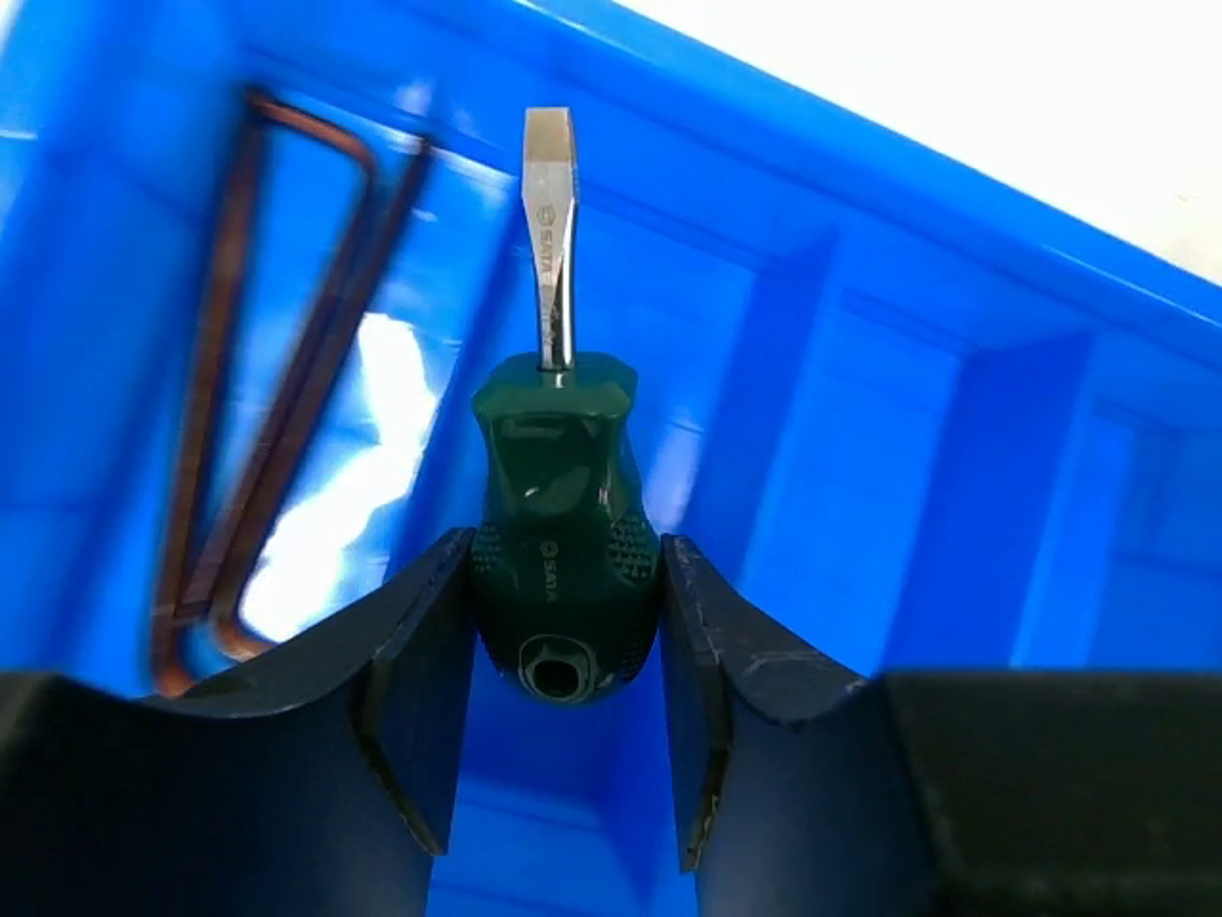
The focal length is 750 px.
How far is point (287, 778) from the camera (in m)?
0.062
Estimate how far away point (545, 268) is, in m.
0.110
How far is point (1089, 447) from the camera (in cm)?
27.0
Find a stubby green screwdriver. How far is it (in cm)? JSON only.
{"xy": [560, 516], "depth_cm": 11.8}
